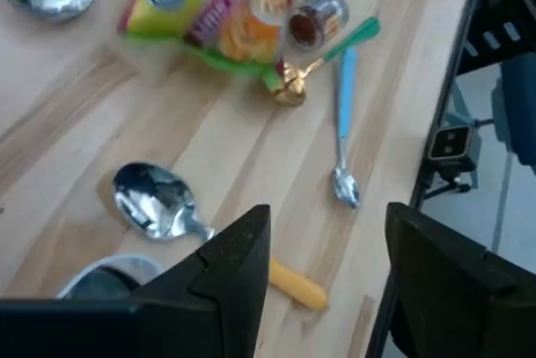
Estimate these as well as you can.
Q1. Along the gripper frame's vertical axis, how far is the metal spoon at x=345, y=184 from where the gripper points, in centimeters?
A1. 8.3 centimeters down

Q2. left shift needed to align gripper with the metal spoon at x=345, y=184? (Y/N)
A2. N

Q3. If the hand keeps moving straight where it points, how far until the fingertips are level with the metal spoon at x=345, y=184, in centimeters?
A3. roughly 20.3 centimeters

